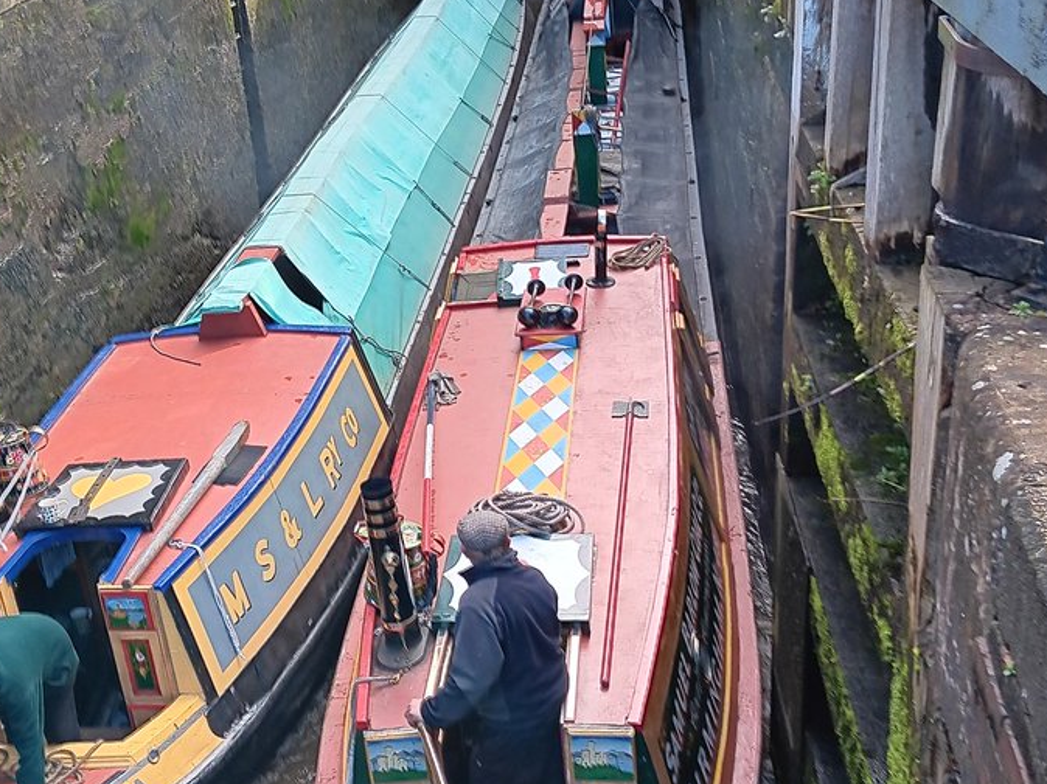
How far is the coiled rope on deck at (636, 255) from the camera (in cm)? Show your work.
Edge pixels: (611, 269), (668, 243)
Actual size ≈ 33.0 cm
Size in pixels = √((668 - 611)² + (269 - 243)²) = 63 px
Focal length ≈ 1400 px
Depth = focal length × actual size / size in pixels = 1400 × 33.0 / 63 = 733.3 cm
